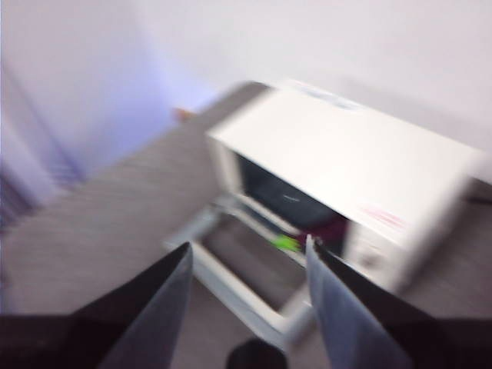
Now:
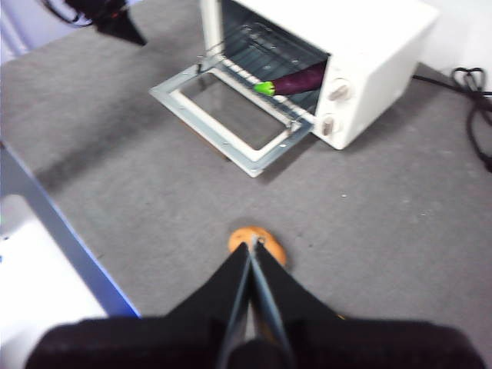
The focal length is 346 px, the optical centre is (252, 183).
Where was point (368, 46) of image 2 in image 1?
[402, 212]
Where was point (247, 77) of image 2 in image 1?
[269, 215]
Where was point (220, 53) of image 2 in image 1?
[238, 190]
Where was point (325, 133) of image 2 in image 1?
hidden
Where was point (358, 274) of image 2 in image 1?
out of view
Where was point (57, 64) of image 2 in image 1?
[77, 210]
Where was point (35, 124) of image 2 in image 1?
[50, 286]
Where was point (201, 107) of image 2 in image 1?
[221, 252]
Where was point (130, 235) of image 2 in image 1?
out of view
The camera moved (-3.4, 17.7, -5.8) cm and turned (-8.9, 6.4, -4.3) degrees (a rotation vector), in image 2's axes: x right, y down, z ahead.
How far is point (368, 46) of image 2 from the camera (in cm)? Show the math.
In image 1: (402, 212)
Lens distortion: small
With the camera's turn undone = (402, 212) rotated by (8.9, -6.4, 4.3) degrees = (357, 167)
Parallax in y = 167 − 46 = 121 px
Pixels from centre = 167 − 183 = -16 px
Depth = (focal length × move down − pixels from centre × move ahead) / parallax = (346 × 17.7 − (-16) × (-5.8)) / 121 = (6124.2 − 92.8) / 121 = 6031.4 / 121 = 49.8 cm
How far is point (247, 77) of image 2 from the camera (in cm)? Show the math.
In image 1: (269, 215)
Lens distortion: small
With the camera's turn undone = (269, 215) rotated by (8.9, -6.4, 4.3) degrees = (230, 161)
Parallax in y = 161 − 77 = 84 px
Pixels from centre = 161 − 183 = -22 px
Depth = (focal length × move down − pixels from centre × move ahead) / parallax = (346 × 17.7 − (-22) × (-5.8)) / 84 = (6124.2 − 127.6) / 84 = 5996.6 / 84 = 71.4 cm
